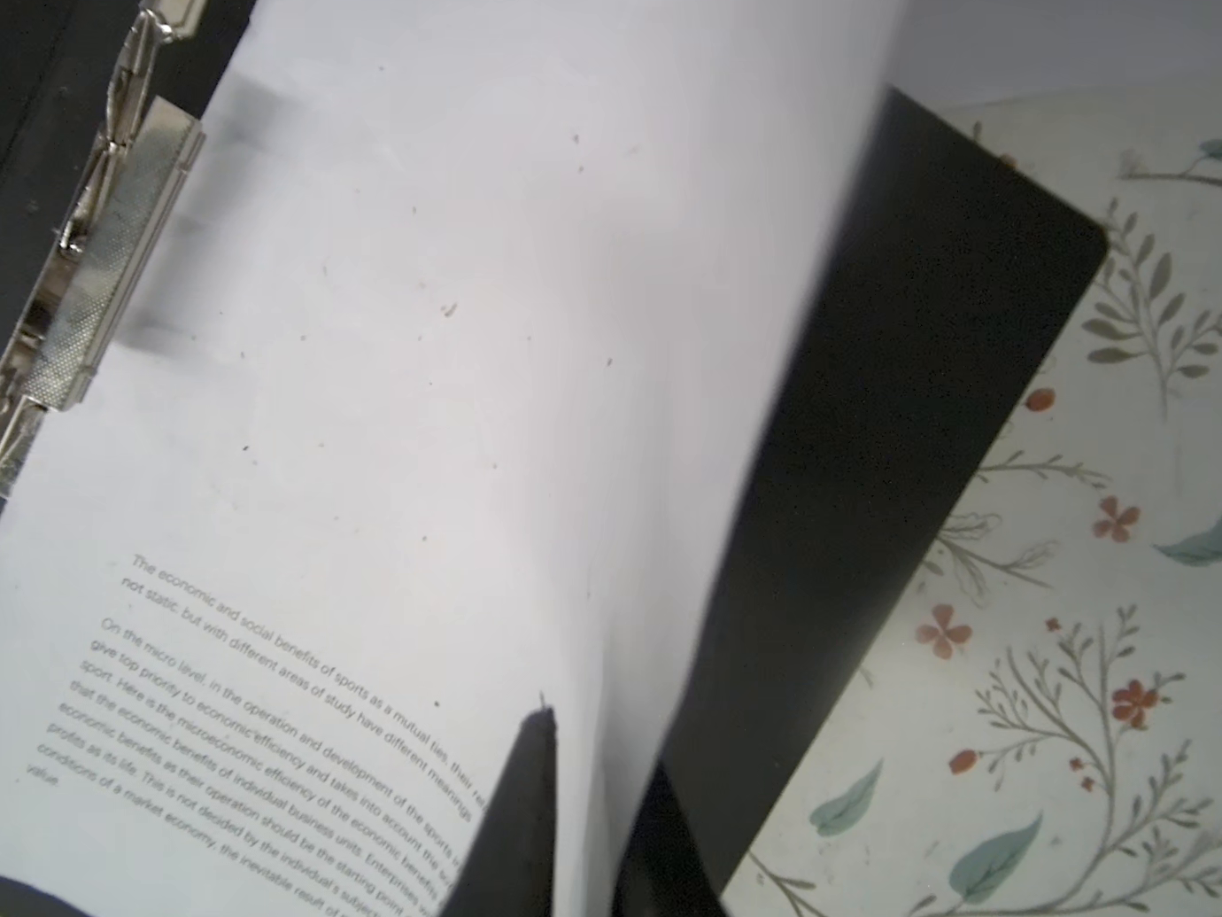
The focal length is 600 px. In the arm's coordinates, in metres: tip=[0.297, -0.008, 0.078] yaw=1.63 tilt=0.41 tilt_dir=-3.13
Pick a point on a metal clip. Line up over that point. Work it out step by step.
Metal clip: pixel (147, 143)
Going straight down, the gripper lands at: (574, 592)
Gap right in the image ≈ -0.091 m
Gap up in the image ≈ 0.103 m
Image right, in the arm's axes = (cos(yaw), sin(yaw)) = (cos(1.63), sin(1.63)) = (-0.059, 0.998)
Image up, in the arm's axes = (-sin(yaw), cos(yaw)) = (-0.998, -0.059)
Move = gap right · image right + gap up · image up = -0.091 · (-0.059, 0.998) + 0.103 · (-0.998, -0.059) = (-0.097, -0.097) m
New position = tip + move = (0.297, -0.008) + (-0.097, -0.097) = (0.200, -0.105) m
Length of the move = √((-0.097)² + (-0.097)²) = 0.137 m
Lined up already (within 0.02 m)? 0.137 ≥ 0.02, so no
